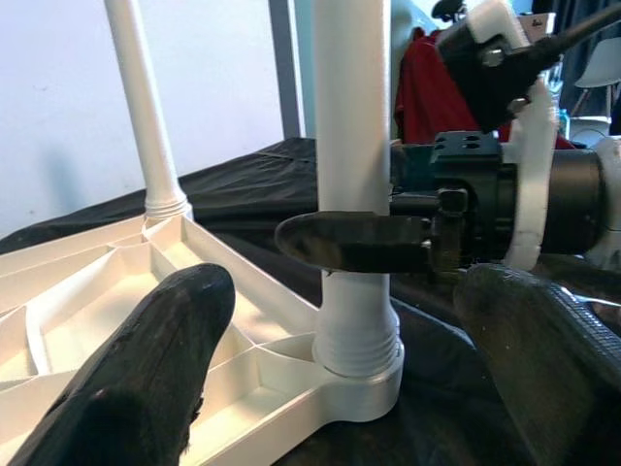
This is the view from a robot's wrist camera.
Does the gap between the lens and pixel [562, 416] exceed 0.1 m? no
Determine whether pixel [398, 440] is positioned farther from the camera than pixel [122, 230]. no
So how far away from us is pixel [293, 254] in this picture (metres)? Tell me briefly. Pixel [293, 254] sits 0.176 m from the camera.
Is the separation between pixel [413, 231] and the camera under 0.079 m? no
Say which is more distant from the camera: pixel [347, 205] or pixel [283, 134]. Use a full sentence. In terms of distance to the camera, between pixel [347, 205] and pixel [283, 134] the larger belongs to pixel [283, 134].
